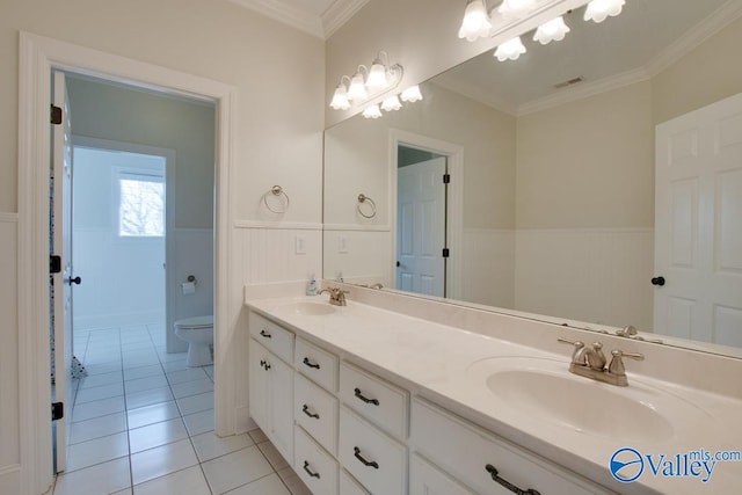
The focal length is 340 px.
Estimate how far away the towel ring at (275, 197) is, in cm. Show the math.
Edges: (276, 184), (276, 214)
Actual size ≈ 18.5 cm
Size in the image = 214 - 184 = 30 px
Distance from the camera = focal length * actual size / size in the image = 340 * 18.5 / 30 = 209.7 cm
